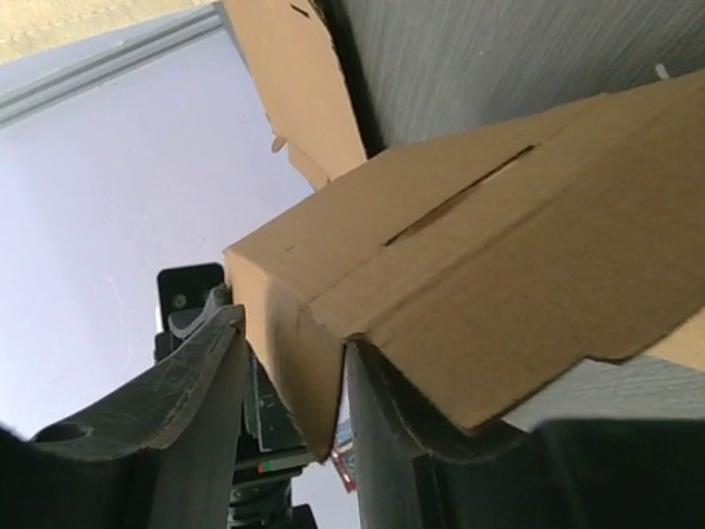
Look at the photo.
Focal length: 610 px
**Estimate the camera's range to pixel (475, 322). [mm]**
110

**In this picture, how far from the camera is pixel (640, 31)? [mm]**
180

**Depth reading at pixel (201, 344)? [mm]**
117

**From this vantage point, how far off is pixel (204, 344)? [mm]**
117

**What's the camera's distance to pixel (371, 155)? [mm]**
474

